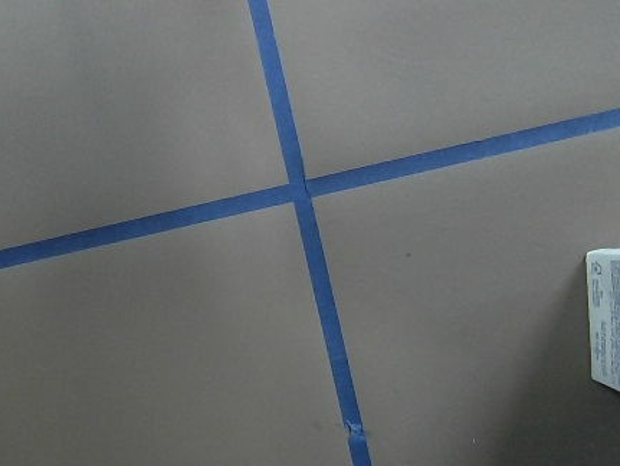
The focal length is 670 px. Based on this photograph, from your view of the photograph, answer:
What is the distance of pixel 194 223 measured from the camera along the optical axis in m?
0.355

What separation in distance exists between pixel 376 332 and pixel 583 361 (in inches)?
4.46

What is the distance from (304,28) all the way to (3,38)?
0.158 m

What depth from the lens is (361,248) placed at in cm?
36.0

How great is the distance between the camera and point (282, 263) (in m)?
0.358

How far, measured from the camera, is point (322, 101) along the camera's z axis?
358mm

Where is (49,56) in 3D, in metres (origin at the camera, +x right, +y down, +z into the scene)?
(-0.137, -0.093, 0.350)

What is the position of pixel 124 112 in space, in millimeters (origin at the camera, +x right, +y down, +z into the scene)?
(-98, -64, 352)

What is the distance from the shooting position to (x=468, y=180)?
36.3 centimetres

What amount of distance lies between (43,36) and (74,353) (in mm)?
168

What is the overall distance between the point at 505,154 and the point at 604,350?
11.4 cm

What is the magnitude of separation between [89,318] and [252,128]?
0.438ft

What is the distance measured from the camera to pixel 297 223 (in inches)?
14.10

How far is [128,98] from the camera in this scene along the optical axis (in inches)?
13.87

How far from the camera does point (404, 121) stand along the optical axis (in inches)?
14.22

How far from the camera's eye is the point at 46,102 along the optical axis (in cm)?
35.0

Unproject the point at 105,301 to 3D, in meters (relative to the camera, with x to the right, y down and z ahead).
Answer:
(-0.109, 0.037, 0.352)

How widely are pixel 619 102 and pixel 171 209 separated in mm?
245
